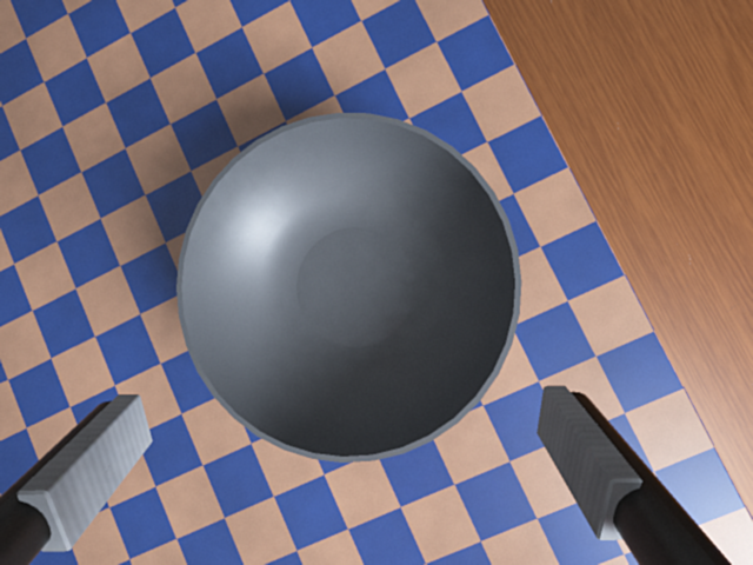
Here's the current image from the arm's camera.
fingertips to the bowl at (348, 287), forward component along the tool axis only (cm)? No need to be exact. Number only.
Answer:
14
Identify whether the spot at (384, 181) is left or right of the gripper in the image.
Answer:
right
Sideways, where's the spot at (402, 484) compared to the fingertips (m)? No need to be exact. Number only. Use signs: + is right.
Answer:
+0.03
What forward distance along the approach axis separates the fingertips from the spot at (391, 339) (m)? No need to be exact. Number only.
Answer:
0.12
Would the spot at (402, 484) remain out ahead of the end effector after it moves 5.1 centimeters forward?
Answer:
Yes
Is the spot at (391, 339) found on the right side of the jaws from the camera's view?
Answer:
Yes
